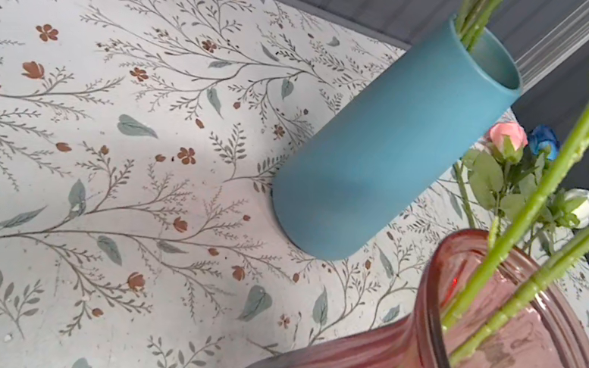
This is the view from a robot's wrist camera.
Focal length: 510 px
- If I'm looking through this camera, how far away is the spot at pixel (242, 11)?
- ~56.7 cm
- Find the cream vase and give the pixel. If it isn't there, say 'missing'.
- missing
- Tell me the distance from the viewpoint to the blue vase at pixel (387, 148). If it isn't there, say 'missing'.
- ~36.0 cm
